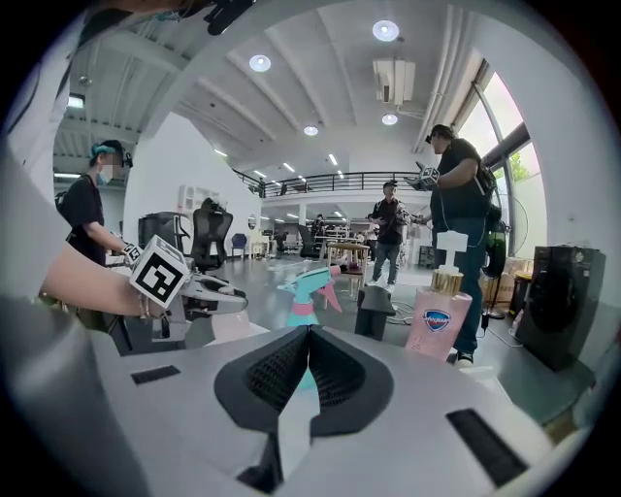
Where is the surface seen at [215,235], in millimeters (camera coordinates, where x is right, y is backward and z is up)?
(-1171, -1620, 222)

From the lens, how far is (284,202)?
6.50 meters

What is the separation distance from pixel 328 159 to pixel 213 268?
6.93 m

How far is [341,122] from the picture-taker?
16.297 ft

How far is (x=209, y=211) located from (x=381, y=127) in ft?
23.39

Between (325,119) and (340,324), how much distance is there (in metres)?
7.29

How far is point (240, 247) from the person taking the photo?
3.92m

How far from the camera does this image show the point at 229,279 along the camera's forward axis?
230.6 centimetres

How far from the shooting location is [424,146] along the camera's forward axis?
4.03 meters

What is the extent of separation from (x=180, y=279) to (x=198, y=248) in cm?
172.0

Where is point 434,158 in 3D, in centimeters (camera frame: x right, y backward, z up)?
(431.6, -367.5, 331.2)

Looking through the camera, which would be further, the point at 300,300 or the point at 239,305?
the point at 239,305

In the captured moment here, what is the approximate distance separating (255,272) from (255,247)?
6.774ft

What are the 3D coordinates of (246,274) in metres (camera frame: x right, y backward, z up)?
(-1.240, -2.703, -0.407)

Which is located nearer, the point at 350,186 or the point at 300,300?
the point at 300,300

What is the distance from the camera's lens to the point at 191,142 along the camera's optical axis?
7.786ft

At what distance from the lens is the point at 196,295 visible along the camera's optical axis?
7.37 inches

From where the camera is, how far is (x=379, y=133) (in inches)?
188.62

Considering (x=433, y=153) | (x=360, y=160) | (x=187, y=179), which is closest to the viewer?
(x=187, y=179)

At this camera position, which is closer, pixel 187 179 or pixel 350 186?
pixel 187 179

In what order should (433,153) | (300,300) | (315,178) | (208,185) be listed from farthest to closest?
1. (315,178)
2. (433,153)
3. (208,185)
4. (300,300)

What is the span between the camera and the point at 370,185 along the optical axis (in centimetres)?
534.4

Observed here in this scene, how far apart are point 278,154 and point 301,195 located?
2.83 m
